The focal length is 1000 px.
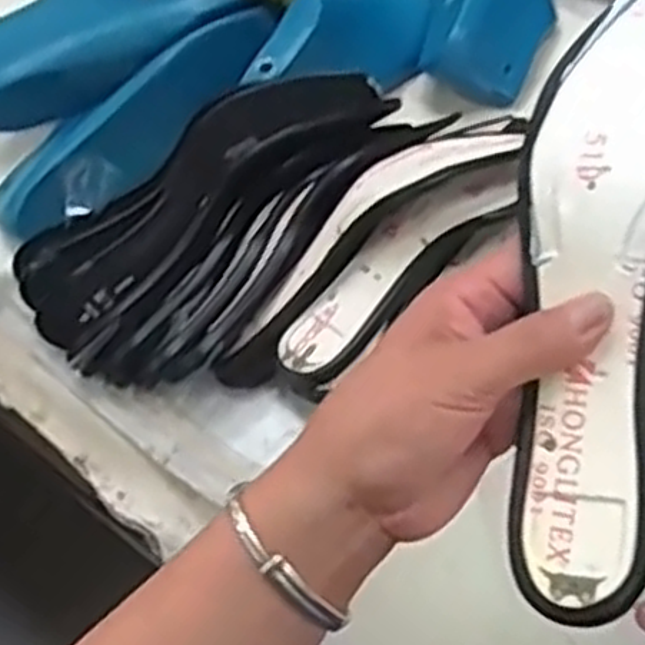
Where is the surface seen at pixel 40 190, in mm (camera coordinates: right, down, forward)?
(-201, -96, 756)

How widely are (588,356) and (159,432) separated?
1.245 feet

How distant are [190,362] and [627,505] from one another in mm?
351

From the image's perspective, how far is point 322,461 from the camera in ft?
1.14

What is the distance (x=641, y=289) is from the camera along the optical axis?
13.26 inches

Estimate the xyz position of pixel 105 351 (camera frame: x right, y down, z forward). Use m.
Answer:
(-0.137, 0.018, 0.667)

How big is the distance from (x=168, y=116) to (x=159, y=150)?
1.06 inches

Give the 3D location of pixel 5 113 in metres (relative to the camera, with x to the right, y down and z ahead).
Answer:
(-0.240, -0.161, 0.801)

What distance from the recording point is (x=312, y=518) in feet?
1.15

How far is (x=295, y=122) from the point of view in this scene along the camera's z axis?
0.69 metres

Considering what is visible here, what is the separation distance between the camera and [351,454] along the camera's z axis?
13.32 inches

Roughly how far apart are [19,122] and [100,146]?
0.10 metres

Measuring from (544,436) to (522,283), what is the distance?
2.20 inches

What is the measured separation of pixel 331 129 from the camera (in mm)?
699

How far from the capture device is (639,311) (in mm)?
338

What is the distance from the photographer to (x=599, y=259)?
340mm

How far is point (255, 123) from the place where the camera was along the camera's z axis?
708 mm
